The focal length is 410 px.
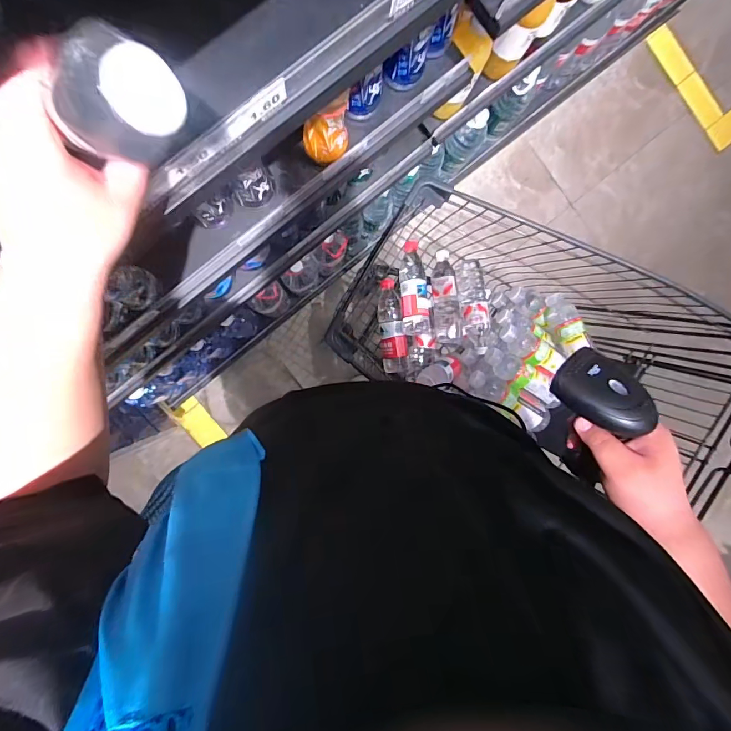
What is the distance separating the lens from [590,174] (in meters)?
1.582

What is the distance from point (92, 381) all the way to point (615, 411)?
0.445 meters

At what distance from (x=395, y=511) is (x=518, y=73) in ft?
3.539

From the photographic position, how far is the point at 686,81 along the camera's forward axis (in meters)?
1.628

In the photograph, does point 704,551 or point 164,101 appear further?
point 704,551

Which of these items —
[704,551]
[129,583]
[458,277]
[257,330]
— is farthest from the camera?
[257,330]

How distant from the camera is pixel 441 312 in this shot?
1011 millimetres

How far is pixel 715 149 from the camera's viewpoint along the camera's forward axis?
62.04 inches

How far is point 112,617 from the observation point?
187mm

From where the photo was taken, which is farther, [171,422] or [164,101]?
[171,422]

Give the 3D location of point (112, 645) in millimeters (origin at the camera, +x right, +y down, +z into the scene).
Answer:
(-107, 119, 174)

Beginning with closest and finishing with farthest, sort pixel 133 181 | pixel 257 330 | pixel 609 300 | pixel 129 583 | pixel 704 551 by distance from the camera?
pixel 129 583
pixel 133 181
pixel 704 551
pixel 609 300
pixel 257 330

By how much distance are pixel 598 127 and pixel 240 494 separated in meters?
1.840

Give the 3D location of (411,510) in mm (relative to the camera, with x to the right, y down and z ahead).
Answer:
(48, 153, 433)

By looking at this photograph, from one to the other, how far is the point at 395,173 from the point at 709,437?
831mm

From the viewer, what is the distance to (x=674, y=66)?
163.9 cm

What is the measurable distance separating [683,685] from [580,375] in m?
0.233

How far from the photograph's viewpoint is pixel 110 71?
19.7cm

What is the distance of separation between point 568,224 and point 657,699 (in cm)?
171.4

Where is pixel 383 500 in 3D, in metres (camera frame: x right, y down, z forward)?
(0.019, 0.146, 0.443)

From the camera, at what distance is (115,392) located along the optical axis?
0.900 m

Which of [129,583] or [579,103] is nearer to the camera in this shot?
[129,583]

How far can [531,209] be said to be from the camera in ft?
5.003
